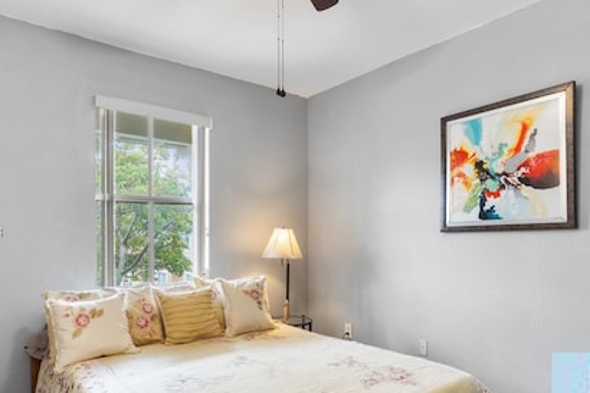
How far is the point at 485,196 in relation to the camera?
2861 mm

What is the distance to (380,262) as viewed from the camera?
11.5 ft

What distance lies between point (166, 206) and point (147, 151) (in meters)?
0.45

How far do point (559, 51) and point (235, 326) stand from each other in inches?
101

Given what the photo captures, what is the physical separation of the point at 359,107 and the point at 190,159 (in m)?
1.52

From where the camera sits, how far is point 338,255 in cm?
388

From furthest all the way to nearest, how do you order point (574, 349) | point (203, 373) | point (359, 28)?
point (359, 28), point (574, 349), point (203, 373)

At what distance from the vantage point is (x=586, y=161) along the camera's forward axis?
245 centimetres

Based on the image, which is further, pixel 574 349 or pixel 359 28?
pixel 359 28

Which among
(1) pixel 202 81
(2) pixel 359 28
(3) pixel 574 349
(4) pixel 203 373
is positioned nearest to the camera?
(4) pixel 203 373

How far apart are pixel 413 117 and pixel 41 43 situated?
2658mm

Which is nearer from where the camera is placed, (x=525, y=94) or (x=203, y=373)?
(x=203, y=373)

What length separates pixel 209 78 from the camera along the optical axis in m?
3.64

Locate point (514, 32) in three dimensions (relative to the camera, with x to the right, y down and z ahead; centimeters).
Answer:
(137, -102, 282)

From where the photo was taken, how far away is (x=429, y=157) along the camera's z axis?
324 centimetres

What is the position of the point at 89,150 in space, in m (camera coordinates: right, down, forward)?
(-1.44, -0.32, 2.96)

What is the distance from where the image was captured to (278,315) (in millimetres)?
3943

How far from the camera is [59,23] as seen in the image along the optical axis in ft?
9.24

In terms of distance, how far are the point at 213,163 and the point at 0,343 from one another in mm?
1966

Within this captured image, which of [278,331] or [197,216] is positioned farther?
[197,216]

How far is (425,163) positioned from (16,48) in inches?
113

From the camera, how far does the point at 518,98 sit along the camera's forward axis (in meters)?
2.72

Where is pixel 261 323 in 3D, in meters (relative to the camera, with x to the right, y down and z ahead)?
(-0.23, 0.87, 2.84)
